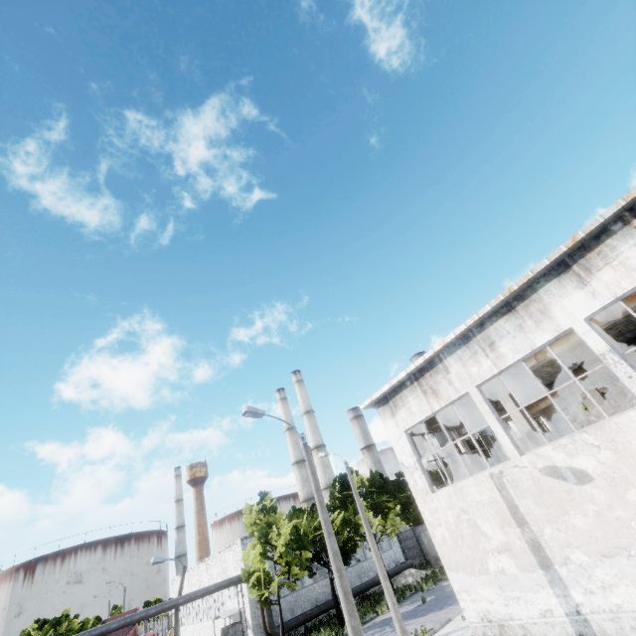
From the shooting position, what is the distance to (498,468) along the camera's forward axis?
11.1 metres

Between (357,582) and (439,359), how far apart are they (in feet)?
101

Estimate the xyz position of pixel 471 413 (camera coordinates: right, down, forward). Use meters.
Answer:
(9.45, 5.90, 19.56)

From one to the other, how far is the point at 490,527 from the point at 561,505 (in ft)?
8.63

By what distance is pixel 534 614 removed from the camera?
9.84 meters

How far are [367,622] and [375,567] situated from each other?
1209 cm

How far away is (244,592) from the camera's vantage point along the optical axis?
27.1 metres

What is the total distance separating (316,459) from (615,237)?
50.4 m

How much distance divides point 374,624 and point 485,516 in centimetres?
1733

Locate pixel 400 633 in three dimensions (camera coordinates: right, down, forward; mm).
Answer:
(4093, 15565, 15688)

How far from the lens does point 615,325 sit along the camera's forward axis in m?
18.7

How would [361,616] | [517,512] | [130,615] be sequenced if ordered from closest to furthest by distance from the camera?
[517,512] → [130,615] → [361,616]

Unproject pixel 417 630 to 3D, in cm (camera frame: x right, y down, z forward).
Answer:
(545, 1706, 1736)

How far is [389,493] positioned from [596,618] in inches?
906

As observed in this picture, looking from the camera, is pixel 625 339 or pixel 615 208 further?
pixel 625 339

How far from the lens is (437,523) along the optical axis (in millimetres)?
12703

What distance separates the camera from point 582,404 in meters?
29.3

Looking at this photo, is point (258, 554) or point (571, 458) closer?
point (571, 458)

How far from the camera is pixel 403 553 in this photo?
4003 centimetres

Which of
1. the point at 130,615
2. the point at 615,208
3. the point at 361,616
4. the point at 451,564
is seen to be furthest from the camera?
the point at 361,616

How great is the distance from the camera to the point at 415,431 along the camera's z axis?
15984 mm

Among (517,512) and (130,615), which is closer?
(517,512)

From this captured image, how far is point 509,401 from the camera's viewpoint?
45.1 ft
